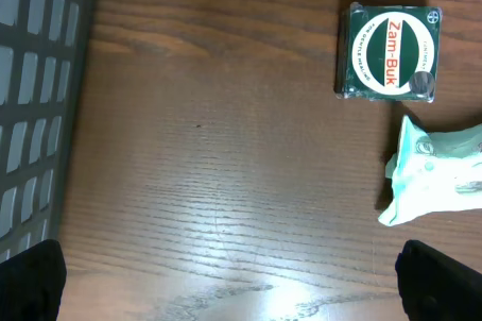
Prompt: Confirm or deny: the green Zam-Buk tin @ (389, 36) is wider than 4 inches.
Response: no

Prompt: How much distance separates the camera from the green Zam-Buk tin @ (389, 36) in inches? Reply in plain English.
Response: Depth: 9.1 inches.

